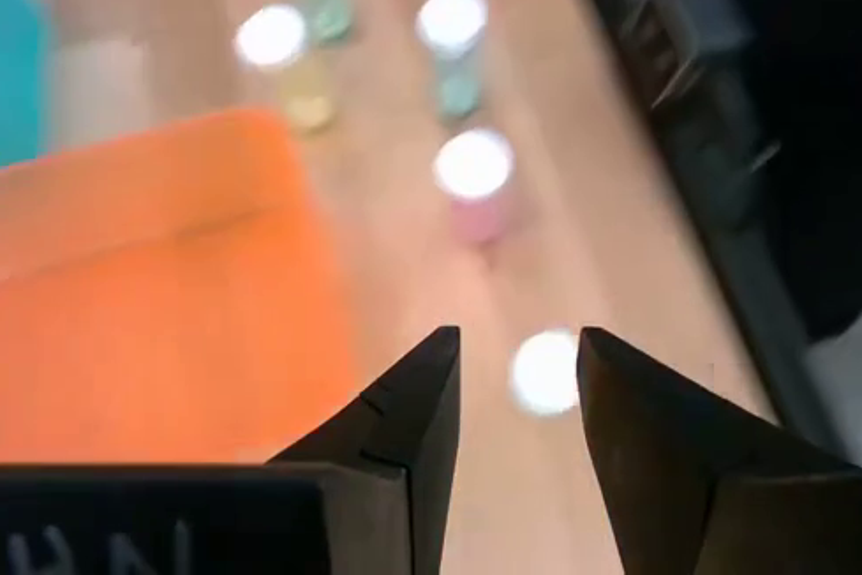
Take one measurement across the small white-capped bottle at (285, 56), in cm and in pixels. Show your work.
Physical size ≈ 6.2 cm
Endpoints: (253, 14), (332, 116)
Size in pixels = √((332 − 253)² + (116 − 14)²) = 129 px
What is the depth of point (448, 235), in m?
0.272
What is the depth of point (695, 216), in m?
0.271
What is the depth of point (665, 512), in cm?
6.9
